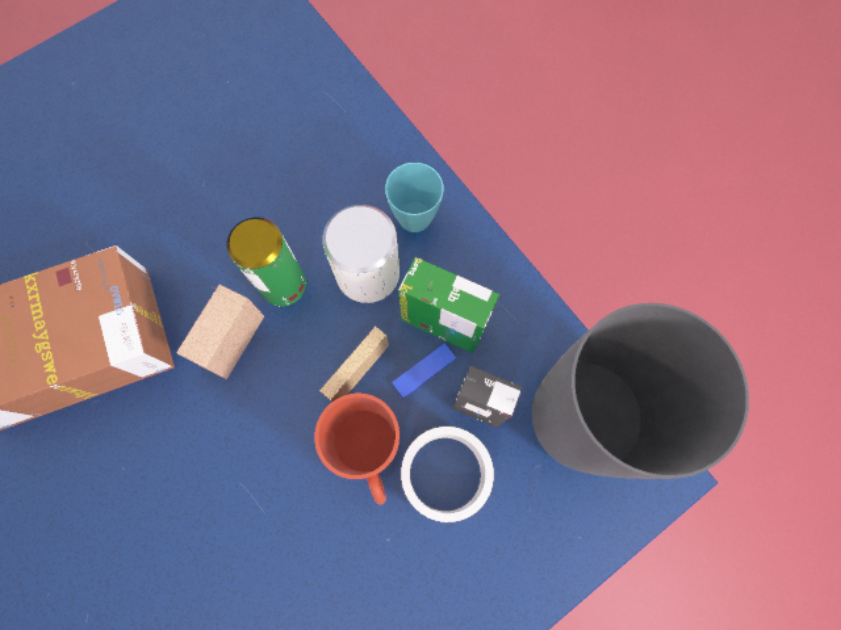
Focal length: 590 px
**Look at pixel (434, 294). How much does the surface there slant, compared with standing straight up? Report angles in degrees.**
90 degrees

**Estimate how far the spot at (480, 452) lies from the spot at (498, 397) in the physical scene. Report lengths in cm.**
8.1 cm

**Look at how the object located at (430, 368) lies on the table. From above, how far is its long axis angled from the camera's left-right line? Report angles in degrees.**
37 degrees

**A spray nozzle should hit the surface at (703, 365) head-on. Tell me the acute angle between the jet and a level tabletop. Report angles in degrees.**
0 degrees

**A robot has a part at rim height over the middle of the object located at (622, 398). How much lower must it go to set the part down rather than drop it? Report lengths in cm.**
20.2 cm

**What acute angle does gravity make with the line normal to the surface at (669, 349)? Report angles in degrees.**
89 degrees

